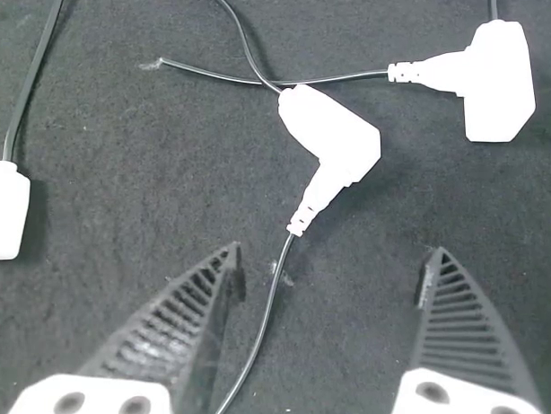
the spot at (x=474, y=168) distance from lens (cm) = 20
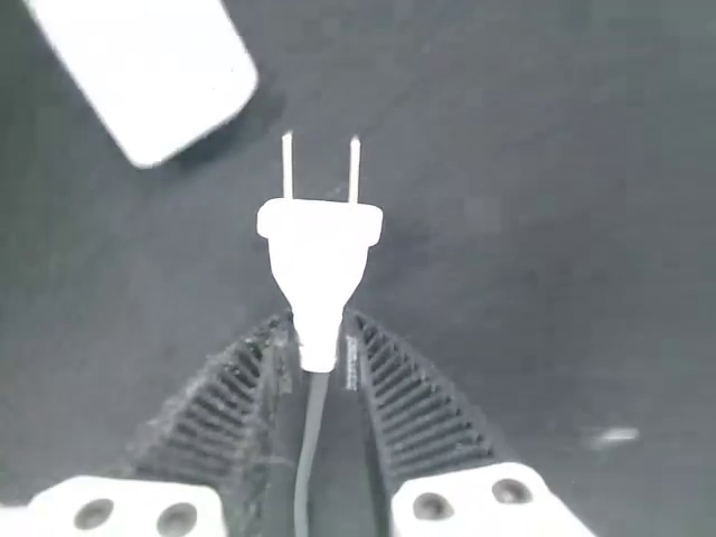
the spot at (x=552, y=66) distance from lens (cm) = 15
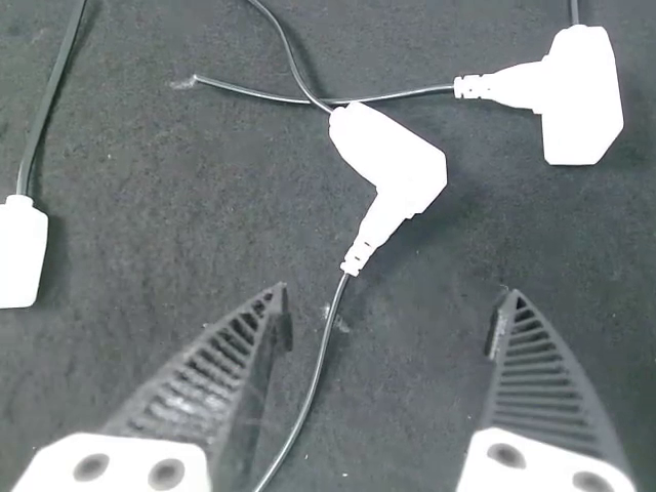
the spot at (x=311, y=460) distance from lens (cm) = 19
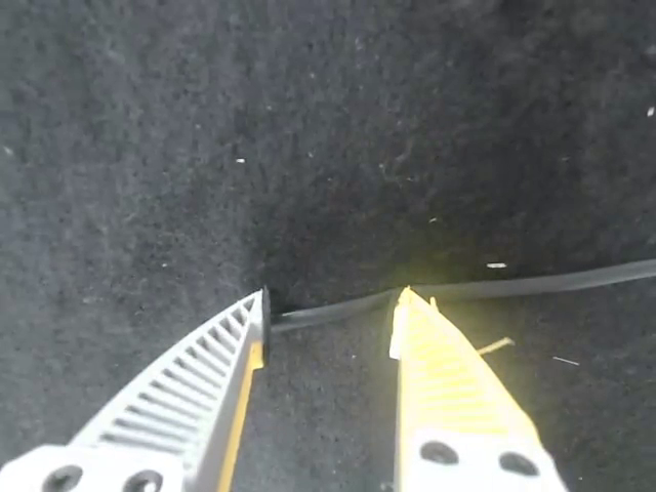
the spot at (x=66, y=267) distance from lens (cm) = 12
